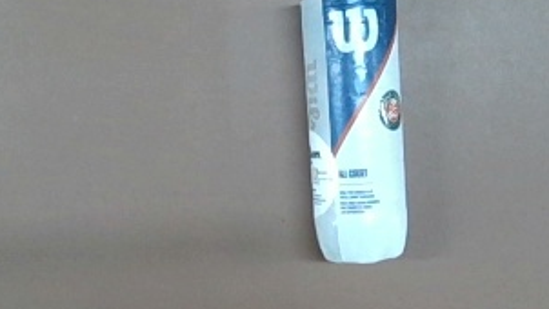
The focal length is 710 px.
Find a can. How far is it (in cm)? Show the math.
Location: (348, 17)
Edges: (307, 125), (400, 119)
Size in the image = sqrt((400 - 307)**2 + (125 - 119)**2) = 93 px
True size ~ 7.1 cm
Distance = focal length * true size / size in the image = 710 * 7.1 / 93 = 54.2 cm
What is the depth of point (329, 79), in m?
0.527
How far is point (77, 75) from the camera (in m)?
0.597
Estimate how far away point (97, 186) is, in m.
0.612
